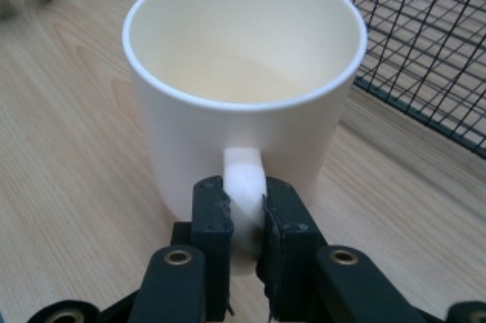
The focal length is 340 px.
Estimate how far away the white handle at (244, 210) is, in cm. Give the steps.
True span ~ 3.4 cm
Edges: (244, 148), (244, 273)
Span in pixels = 273 - 148 = 125 px
Depth = focal length * true span / span in pixels = 340 * 3.4 / 125 = 9.2 cm
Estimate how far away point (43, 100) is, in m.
0.244
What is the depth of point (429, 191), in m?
0.173
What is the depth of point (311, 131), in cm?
9.4
